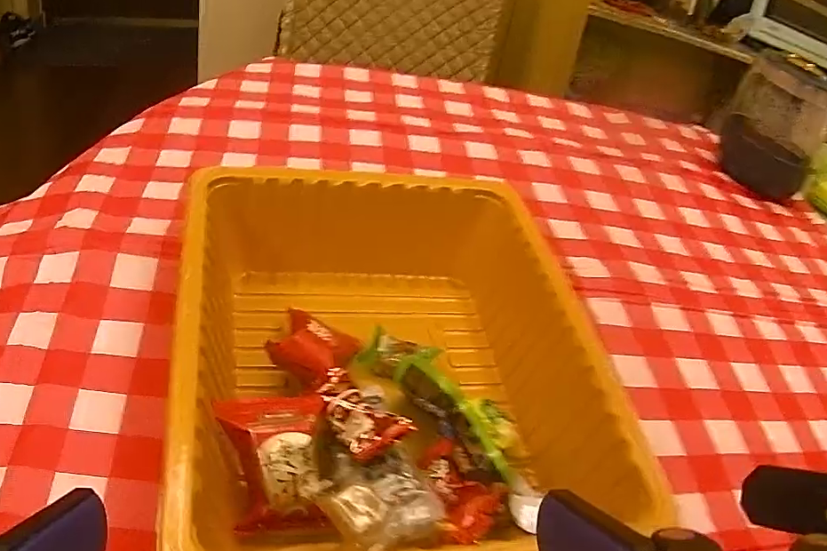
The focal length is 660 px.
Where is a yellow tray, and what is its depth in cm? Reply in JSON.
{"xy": [441, 262], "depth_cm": 45.2}
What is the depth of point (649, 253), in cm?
52.1
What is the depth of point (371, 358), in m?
0.38
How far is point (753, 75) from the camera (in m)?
0.61
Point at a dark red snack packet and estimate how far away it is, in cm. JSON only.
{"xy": [268, 431], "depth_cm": 29.6}
